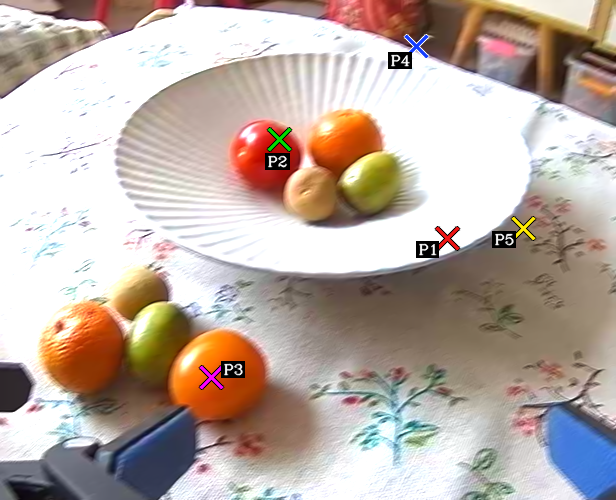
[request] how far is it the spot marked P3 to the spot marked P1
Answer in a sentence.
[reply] The straight-line distance between the spot marked P3 and the spot marked P1 is 108 millimetres.
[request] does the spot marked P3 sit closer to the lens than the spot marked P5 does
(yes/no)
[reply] yes
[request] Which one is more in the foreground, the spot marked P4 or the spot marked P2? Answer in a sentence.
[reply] Of the spot marked P4 and the spot marked P2, nearest the camera position is the spot marked P2.
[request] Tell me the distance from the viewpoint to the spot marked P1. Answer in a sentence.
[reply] The camera is separated from the spot marked P1 by 217 millimetres.
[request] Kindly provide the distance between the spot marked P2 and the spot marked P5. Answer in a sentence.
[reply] The distance from the spot marked P2 to the spot marked P5 is 139 millimetres.
